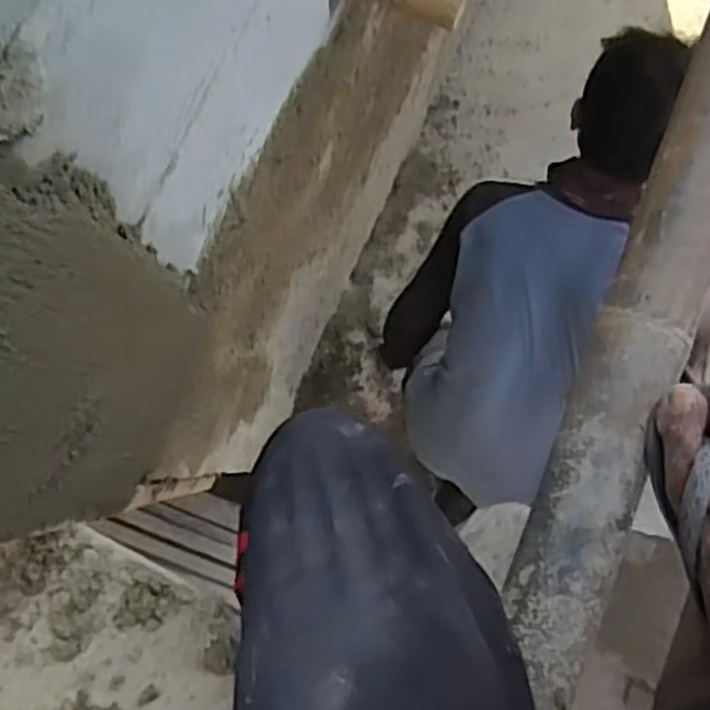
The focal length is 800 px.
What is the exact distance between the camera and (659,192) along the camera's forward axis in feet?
1.992

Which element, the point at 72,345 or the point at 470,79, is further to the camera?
the point at 470,79

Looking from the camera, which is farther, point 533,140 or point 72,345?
point 533,140

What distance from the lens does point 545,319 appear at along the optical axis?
3.967ft

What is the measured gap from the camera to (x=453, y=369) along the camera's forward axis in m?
1.340

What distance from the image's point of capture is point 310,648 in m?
0.435

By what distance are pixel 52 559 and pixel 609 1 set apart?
2.463 metres

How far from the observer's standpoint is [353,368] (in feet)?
7.739

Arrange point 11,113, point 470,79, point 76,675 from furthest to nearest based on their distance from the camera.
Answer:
1. point 470,79
2. point 76,675
3. point 11,113

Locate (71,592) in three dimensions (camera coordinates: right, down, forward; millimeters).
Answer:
(-185, 155, 529)

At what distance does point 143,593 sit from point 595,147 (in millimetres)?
888

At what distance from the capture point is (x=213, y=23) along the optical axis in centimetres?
44.9

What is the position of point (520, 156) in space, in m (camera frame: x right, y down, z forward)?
(0.502, -0.601, 2.378)

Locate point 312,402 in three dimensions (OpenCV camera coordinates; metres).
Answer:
(-0.121, 0.136, 2.313)

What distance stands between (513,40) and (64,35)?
2275 mm

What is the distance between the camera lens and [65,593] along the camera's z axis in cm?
53.0

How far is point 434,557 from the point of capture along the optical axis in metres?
0.434

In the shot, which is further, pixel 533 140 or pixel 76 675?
pixel 533 140

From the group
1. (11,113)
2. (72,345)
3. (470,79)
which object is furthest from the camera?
(470,79)

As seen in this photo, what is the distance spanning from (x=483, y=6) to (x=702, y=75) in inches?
74.34

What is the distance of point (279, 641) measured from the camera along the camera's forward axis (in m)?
0.452

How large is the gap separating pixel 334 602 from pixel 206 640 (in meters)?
0.133

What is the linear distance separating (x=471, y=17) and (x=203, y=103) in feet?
6.875
